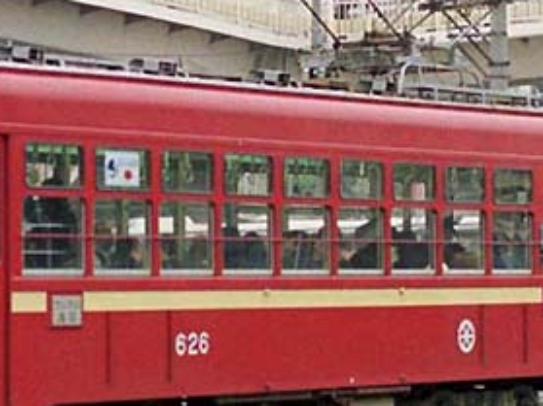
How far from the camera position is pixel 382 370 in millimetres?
20889

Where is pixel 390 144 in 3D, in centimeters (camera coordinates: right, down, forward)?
(108, -53, 2086)

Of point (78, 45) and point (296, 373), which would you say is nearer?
point (296, 373)

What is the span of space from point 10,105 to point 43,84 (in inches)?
17.0

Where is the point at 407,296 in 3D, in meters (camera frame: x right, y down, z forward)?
(1.25, 0.86, 21.03)

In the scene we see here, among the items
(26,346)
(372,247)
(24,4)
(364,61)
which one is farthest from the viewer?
(24,4)

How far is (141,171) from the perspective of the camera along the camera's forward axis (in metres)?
18.2

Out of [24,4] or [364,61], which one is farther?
[24,4]

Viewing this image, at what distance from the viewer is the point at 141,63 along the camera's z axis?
63.5ft

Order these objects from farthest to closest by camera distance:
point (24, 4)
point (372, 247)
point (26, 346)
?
point (24, 4) > point (372, 247) > point (26, 346)

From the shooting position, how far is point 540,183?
74.9 ft

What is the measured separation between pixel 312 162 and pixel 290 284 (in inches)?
43.8

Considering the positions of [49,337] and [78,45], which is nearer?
[49,337]

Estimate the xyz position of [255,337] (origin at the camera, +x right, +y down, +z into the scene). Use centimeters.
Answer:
(-13, 114, 1937)

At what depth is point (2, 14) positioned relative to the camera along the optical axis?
3995 cm

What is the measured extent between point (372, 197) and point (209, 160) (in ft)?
7.42

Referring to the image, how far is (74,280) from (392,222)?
165 inches

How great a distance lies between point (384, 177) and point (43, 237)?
434 centimetres

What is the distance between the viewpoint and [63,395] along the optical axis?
17.4m

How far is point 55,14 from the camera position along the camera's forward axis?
40.7 meters

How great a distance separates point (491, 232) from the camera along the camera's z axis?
72.6 ft

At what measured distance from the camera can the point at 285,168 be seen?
64.5 ft

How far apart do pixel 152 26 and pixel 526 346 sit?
20.8m
